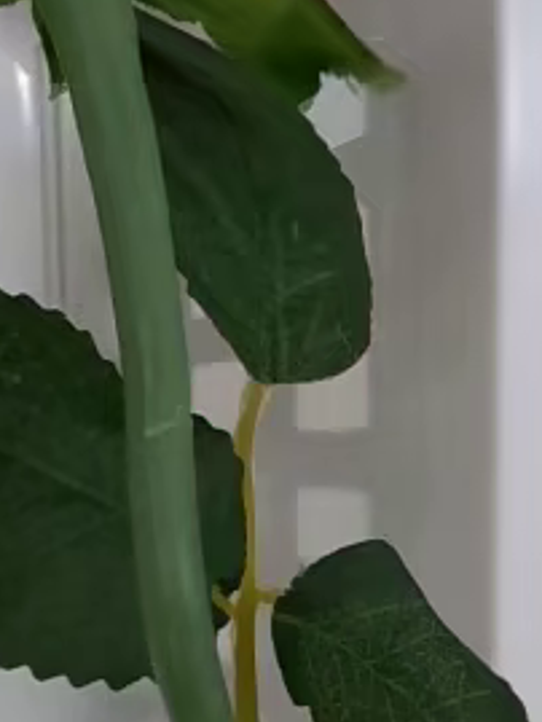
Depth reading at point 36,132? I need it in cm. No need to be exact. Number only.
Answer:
24
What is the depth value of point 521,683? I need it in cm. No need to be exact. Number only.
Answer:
16
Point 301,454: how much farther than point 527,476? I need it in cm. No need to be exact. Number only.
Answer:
4
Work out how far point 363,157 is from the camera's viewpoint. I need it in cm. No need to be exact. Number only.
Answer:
19
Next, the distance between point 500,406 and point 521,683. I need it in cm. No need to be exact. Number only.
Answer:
4
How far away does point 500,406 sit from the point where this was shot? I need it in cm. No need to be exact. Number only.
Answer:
16
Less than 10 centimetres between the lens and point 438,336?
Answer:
no
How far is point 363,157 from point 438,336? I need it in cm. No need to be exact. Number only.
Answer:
4
